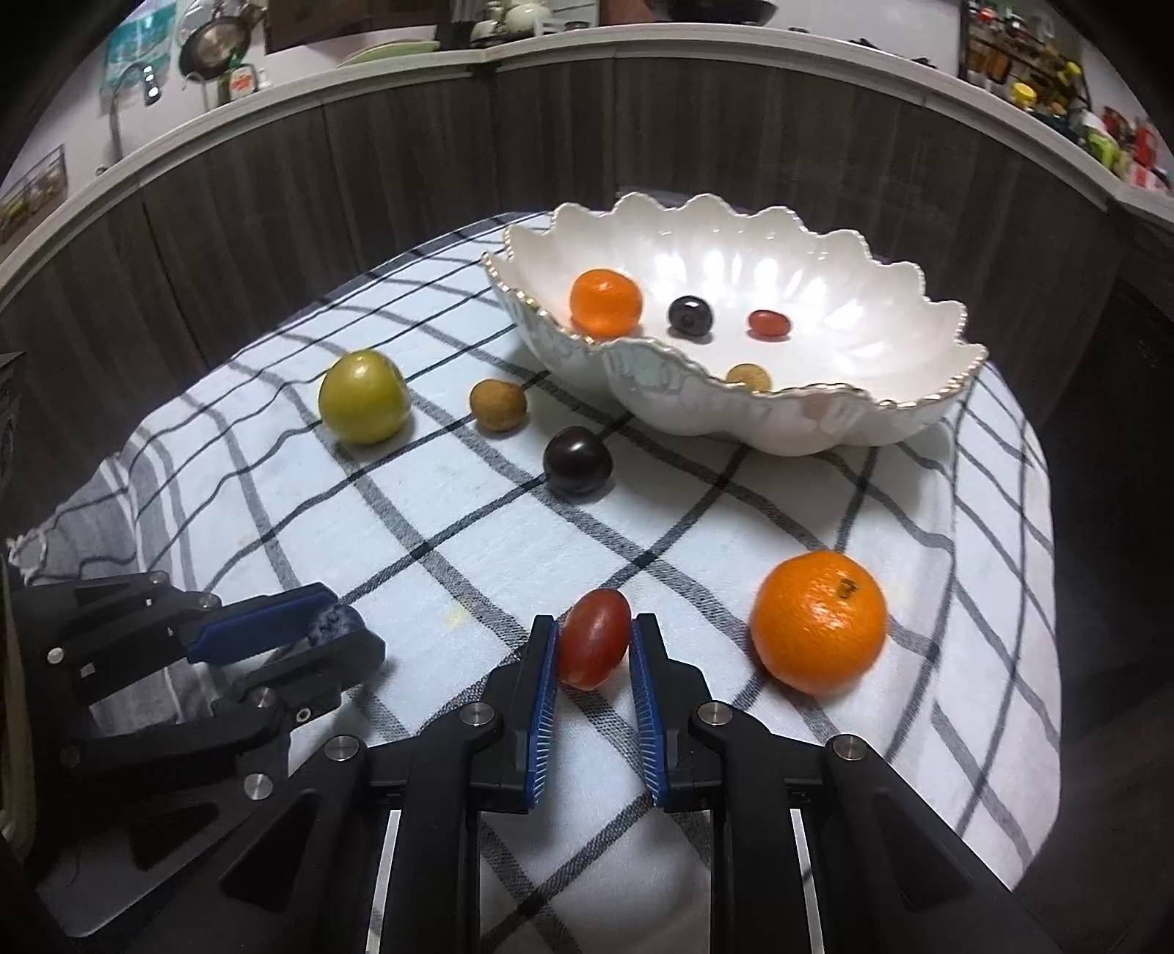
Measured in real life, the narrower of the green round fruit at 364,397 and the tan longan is the tan longan.
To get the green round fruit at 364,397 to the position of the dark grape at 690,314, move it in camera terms 16.1 cm right, 6.3 cm up and 6.1 cm forward.
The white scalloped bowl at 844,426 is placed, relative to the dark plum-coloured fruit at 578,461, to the right in this shot.
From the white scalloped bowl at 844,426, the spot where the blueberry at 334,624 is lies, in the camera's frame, 17.1 cm left, 6.6 cm down and 1.5 cm back.
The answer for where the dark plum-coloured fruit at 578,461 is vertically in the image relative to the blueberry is up.
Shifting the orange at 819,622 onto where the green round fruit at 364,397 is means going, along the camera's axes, 16.8 cm left, 8.3 cm up and 6.9 cm forward.
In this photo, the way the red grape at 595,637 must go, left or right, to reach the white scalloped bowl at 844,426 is right.
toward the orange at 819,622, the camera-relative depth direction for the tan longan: closer
